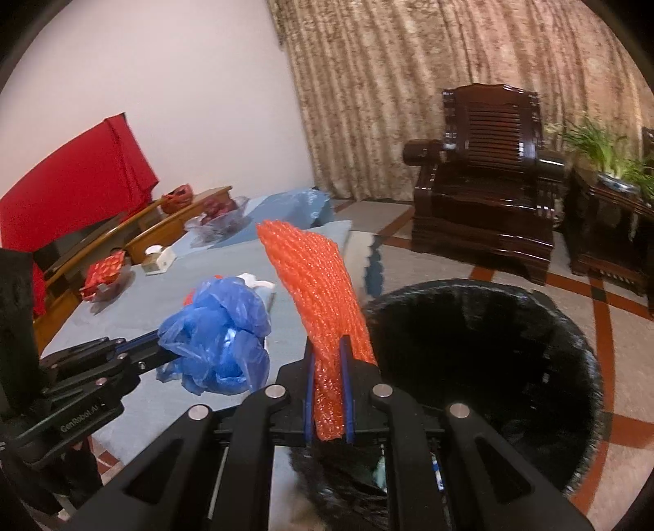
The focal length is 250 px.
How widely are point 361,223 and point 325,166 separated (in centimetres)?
100.3

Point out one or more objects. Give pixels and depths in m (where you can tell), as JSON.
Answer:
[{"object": "black-lined round trash bin", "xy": [511, 360], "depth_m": 0.264}, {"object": "orange foam-net fruit sleeve", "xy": [323, 311]}]

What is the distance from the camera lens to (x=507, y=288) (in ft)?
0.895

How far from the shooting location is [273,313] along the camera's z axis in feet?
1.311

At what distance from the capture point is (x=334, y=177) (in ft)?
8.232

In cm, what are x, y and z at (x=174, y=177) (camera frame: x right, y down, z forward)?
(-117.3, -77.9, 155.7)

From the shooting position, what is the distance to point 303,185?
2581 millimetres

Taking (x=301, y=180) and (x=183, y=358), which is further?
(x=301, y=180)

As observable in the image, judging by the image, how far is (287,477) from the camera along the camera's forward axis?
0.589 feet

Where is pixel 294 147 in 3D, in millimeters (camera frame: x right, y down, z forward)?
(-348, -1366, 2359)

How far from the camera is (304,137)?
7.964ft

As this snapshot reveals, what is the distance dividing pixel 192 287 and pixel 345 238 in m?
0.387

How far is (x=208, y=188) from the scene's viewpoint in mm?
1807

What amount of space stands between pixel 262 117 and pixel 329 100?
0.672 metres

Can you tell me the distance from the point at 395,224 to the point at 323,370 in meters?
1.810

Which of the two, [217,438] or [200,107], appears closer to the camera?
[217,438]

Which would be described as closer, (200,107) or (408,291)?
(408,291)

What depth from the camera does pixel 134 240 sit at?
1.163 meters
